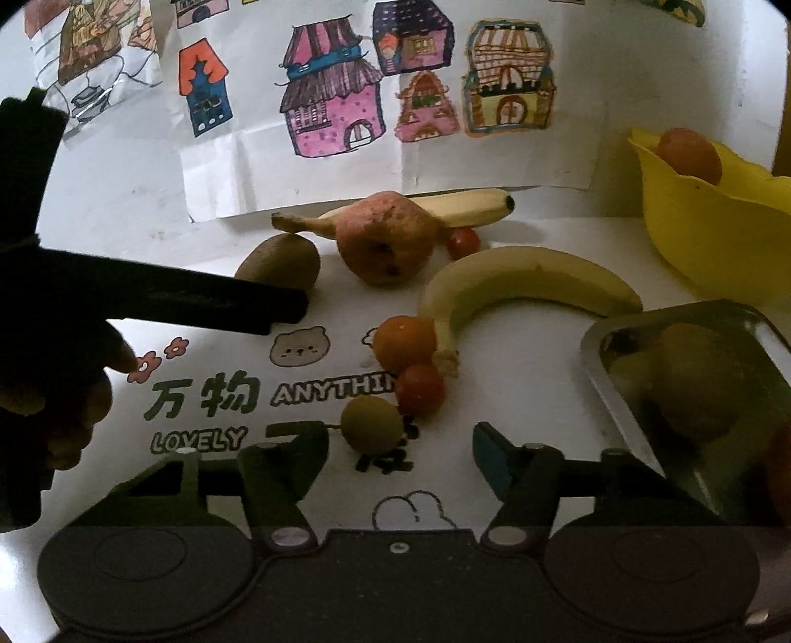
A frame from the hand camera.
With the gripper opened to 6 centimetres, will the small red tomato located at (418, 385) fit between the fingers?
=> yep
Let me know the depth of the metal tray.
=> 13.5 centimetres
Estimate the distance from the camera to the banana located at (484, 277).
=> 21.9 centimetres
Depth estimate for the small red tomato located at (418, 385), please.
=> 17.6 centimetres
